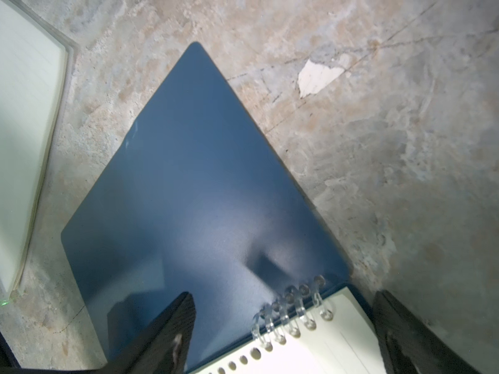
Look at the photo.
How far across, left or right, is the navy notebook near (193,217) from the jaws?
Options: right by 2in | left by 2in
left by 2in
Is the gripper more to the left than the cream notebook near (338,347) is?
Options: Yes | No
Yes
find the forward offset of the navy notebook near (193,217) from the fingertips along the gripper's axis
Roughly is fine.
2in
